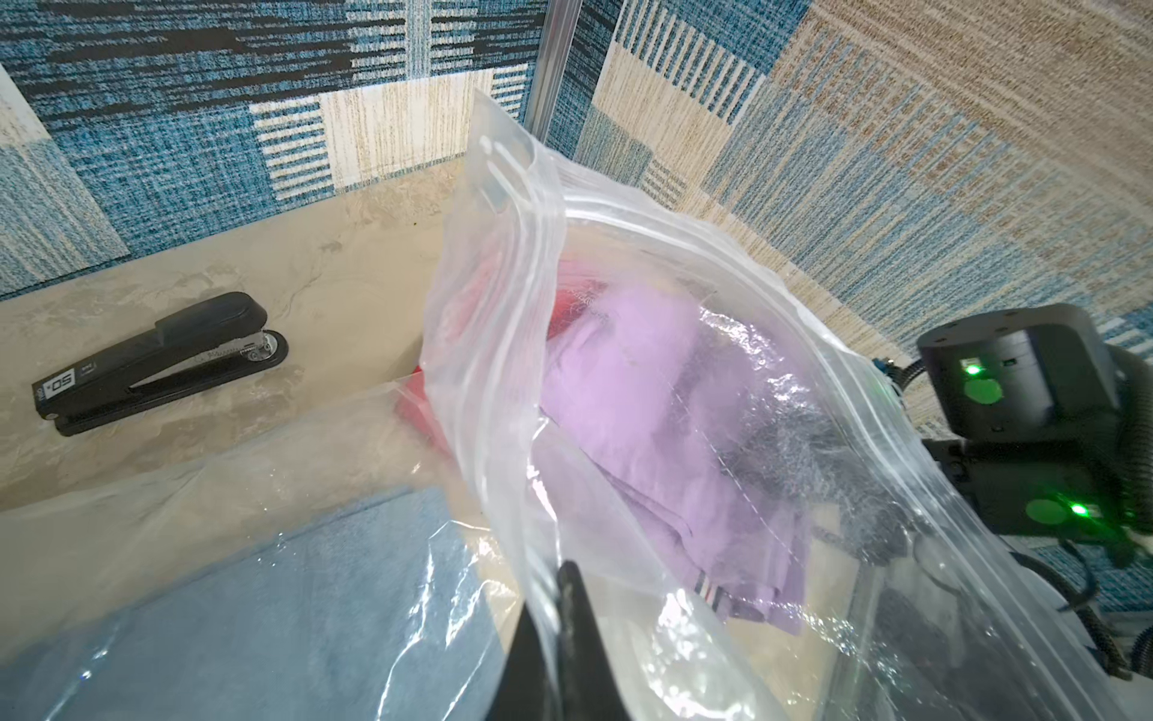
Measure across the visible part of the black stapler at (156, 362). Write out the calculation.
True span ≈ 6.0 cm
Endpoints: (146, 330), (170, 402)
Span in pixels = √((170 - 146)² + (402 - 330)²) = 76 px
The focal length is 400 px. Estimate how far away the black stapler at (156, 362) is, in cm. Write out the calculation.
Depth = focal length · true span / span in pixels = 400 · 6.0 / 76 = 31.6 cm
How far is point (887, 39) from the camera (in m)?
0.392
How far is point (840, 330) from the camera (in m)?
0.539
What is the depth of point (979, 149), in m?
0.383
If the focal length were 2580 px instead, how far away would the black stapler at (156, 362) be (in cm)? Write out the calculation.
Depth = focal length · true span / span in pixels = 2580 · 6.0 / 76 = 203.7 cm
